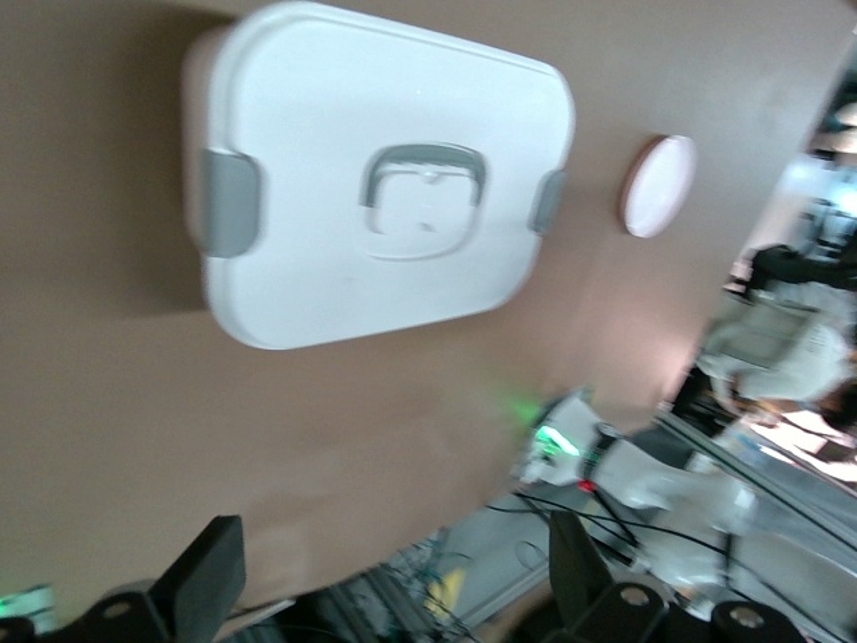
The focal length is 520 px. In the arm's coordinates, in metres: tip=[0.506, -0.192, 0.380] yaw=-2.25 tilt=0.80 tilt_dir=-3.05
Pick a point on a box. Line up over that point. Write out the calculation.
Box: at (309, 256)
Where the gripper would land: (135, 181)
Error right in the picture ≈ 0.078 m
Error up in the picture ≈ -0.033 m
Picture right, in the arm's axes = (cos(yaw), sin(yaw)) = (cos(-2.25), sin(-2.25)) = (-0.628, -0.778)
Picture up, in the arm's axes = (-sin(yaw), cos(yaw)) = (0.778, -0.628)
Move = error right × picture right + error up × picture up = 0.078 × (-0.628, -0.778) + (-0.033) × (0.778, -0.628) = (-0.075, -0.040) m
New position = tip + move = (0.506, -0.192) + (-0.075, -0.040) = (0.431, -0.232) m
Distance to move = √((-0.075)² + (-0.040)²) = 0.085 m
Lined up before the move (within 0.02 m)? 0.085 ≥ 0.02, so no
